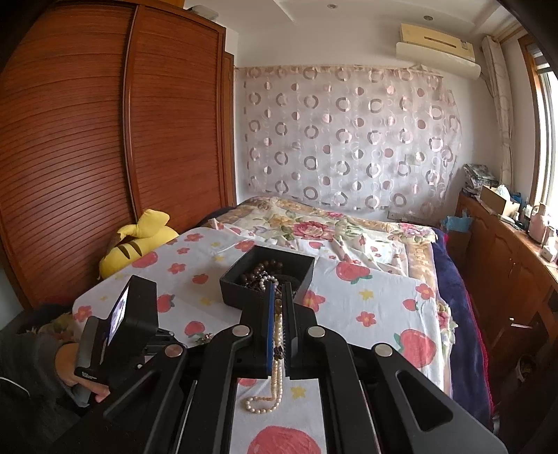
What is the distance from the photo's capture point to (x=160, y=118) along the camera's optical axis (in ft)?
2.771

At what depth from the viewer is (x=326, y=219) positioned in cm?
140.0

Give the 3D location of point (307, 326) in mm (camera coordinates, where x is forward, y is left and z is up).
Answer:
(86, -12, -39)

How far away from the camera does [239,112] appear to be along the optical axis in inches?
82.91

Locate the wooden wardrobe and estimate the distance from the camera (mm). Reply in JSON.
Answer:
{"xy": [105, 147], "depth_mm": 640}

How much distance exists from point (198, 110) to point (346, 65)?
148.9 centimetres

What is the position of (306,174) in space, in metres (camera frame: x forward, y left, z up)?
(2.136, -0.291, 0.629)

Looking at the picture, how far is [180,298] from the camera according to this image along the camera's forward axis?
14.40 inches

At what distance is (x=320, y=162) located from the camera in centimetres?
202.9

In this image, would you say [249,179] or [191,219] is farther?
[249,179]

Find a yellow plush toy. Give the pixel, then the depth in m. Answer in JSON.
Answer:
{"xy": [138, 243], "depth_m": 0.716}

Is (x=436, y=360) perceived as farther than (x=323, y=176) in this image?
No

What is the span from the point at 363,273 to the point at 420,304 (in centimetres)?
14.3

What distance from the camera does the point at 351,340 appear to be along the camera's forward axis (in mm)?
286

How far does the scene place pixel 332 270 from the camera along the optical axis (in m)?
0.450

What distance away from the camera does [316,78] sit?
166.3cm

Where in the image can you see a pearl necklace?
(274, 353)

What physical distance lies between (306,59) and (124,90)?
179.2 cm

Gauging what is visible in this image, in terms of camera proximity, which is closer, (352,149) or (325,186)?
(352,149)

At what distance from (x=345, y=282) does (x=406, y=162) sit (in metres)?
1.823
